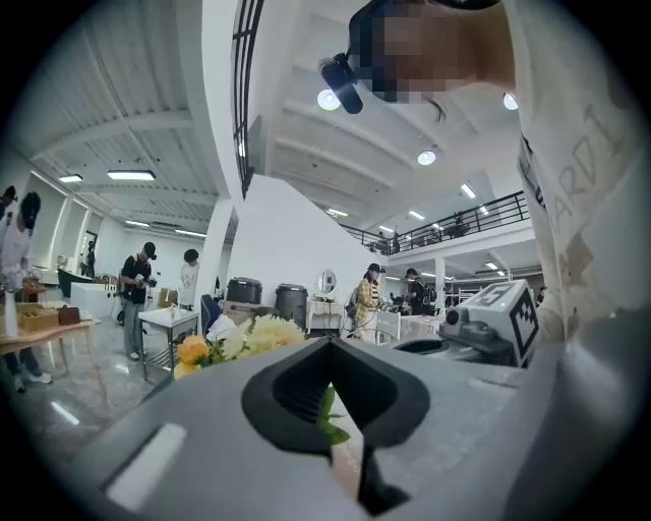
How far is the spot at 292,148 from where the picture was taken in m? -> 4.82 metres.
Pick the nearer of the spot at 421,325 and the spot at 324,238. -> The spot at 421,325.
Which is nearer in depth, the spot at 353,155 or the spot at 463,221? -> The spot at 463,221.
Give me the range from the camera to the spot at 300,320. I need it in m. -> 2.63 metres.
